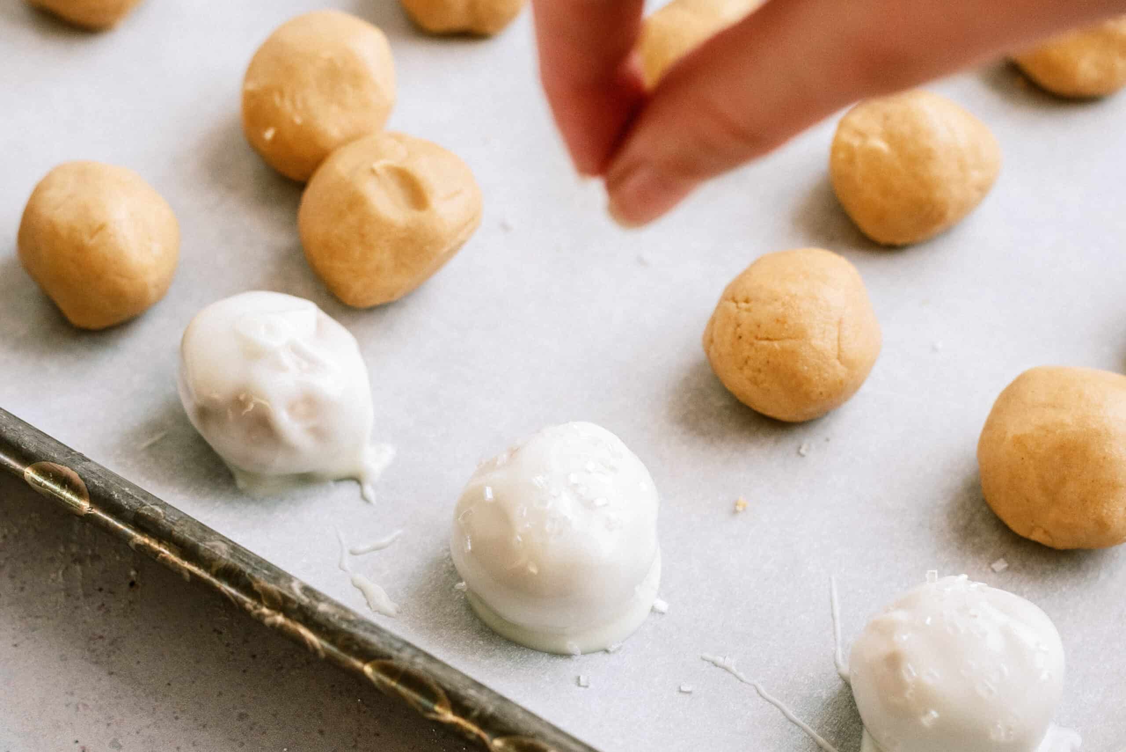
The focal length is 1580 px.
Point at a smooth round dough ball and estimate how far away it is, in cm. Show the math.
Location: (385, 216)
Endpoints: (313, 268), (464, 162)
Size in pixels = sqrt((464 - 313)**2 + (268 - 162)**2) = 184 px
True size ~ 3.1 cm
Distance from the camera = focal length * true size / size in pixels = 1580 * 3.1 / 184 = 26.6 cm
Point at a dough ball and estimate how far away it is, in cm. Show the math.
Location: (560, 541)
Endpoints: (555, 651), (566, 423)
Size in pixels = sqrt((566 - 555)**2 + (651 - 423)**2) = 228 px
True size ~ 3.4 cm
Distance from the camera = focal length * true size / size in pixels = 1580 * 3.4 / 228 = 23.6 cm
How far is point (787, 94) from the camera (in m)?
0.174
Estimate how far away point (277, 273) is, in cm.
27.6
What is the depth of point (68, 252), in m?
0.256
